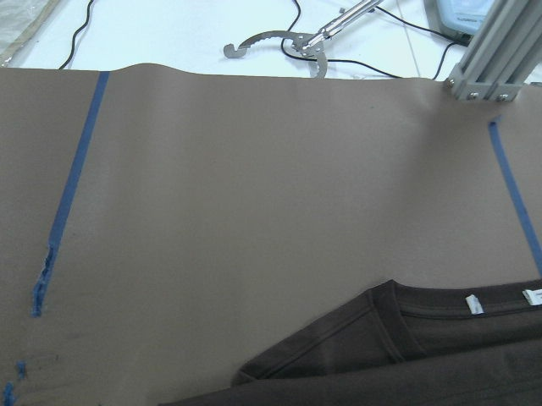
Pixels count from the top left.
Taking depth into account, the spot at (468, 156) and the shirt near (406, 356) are 20.8 centimeters apart.
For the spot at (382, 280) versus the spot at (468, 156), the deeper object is the spot at (468, 156).
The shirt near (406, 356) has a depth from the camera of 28.2 centimeters.
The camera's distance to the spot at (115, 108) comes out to 38.9 centimeters.
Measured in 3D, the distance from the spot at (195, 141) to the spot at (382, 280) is 20.9 centimeters.
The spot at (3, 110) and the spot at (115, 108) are 10.6 centimeters apart.
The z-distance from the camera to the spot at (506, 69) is 38.4 centimeters.
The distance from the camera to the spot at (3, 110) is 38.0 centimeters.
